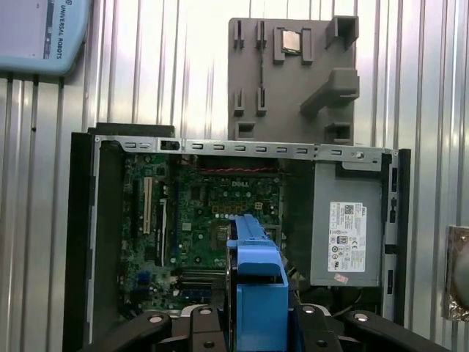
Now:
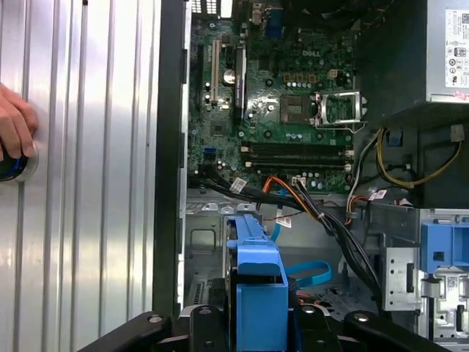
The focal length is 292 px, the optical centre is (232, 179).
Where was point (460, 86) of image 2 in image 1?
[341, 270]
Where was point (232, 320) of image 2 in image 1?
on the gripper
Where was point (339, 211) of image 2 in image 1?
hidden
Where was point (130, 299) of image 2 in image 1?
out of view
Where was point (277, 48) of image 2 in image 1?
[208, 179]
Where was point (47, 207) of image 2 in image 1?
out of view
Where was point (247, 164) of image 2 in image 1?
[175, 293]
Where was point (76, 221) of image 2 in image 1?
[22, 334]
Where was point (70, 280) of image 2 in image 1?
out of view
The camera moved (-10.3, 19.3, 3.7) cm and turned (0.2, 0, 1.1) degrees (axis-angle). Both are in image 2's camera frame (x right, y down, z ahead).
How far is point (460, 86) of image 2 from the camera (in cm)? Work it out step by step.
Match in image 1: (341, 270)
Lens distortion: small
With the camera's turn undone = (341, 270) rotated by (-0.2, 0, -1.1) degrees = (343, 269)
Parallax in y = 269 - 86 = 183 px
Pixels from centre = 269 - 179 = 90 px
Depth = (focal length * move down - pixels from centre * move ahead) / parallax = (292 * 19.3 - 90 * 3.7) / 183 = (5635.6 - 333) / 183 = 5302.6 / 183 = 29.0 cm
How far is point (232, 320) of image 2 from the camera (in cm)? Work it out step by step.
Match in image 1: it moves with the camera, so can't triangulate
Depth: about 12.2 cm
